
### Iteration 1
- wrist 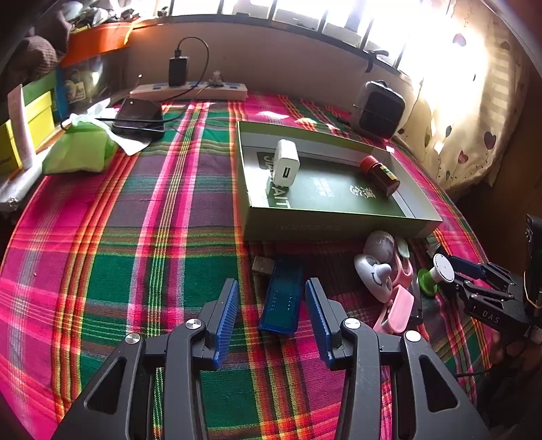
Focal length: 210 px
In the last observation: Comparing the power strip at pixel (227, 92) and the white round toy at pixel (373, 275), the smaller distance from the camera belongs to the white round toy.

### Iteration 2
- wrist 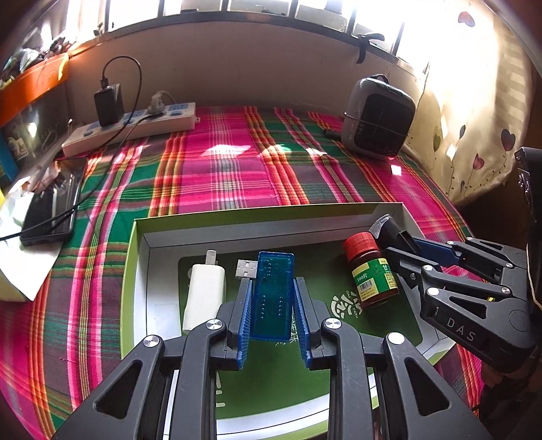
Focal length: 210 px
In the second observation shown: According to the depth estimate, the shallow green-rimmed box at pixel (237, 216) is 15 cm from the camera.
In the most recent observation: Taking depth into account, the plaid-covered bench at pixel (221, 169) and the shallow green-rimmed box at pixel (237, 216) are 10 cm apart.
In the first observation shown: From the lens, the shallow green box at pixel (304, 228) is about 16 cm away.
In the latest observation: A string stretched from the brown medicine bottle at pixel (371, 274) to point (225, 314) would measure 11 cm.
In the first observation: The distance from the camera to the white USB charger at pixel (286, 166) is 19 cm.
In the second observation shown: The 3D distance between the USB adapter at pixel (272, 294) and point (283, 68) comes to 45 cm.
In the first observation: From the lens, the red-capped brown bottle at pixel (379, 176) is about 24 cm away.
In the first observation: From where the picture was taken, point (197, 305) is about 12 cm away.
